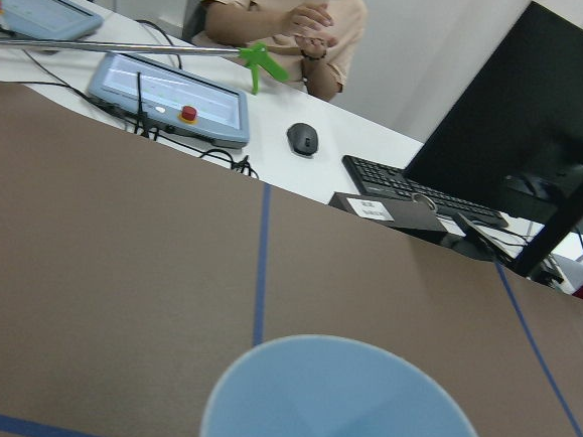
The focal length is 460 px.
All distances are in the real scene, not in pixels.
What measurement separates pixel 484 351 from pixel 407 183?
1.769ft

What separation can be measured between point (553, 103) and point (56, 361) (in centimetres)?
74.2

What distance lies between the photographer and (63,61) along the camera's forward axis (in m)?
0.860

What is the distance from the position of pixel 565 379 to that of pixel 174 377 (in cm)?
52.3

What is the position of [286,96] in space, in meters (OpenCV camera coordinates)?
(-0.013, -0.322, 1.220)

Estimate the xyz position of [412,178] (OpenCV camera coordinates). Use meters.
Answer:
(0.208, -0.069, 0.804)

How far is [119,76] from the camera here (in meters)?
0.864

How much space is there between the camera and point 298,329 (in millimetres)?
481

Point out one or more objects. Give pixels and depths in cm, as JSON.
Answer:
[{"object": "seated operator", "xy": [287, 19], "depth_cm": 114.5}, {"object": "monitor", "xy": [524, 125], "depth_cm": 74.0}]

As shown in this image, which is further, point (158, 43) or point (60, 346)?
point (158, 43)

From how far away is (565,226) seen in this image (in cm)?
80.1

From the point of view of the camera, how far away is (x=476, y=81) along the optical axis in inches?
27.19

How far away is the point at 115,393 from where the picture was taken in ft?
1.152

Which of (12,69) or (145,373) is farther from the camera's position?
(12,69)

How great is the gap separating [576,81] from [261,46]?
2.175 feet

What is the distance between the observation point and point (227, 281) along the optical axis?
19.25 inches

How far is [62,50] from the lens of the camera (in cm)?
88.5

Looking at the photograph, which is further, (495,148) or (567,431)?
(495,148)
